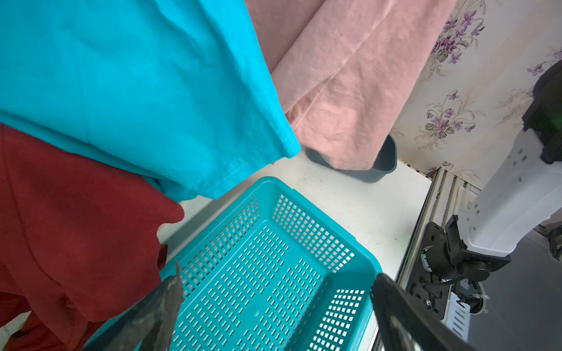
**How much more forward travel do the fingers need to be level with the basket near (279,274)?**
roughly 200 mm

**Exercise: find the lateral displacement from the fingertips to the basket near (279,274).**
right 5 mm

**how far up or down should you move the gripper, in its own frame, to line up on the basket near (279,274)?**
down 256 mm

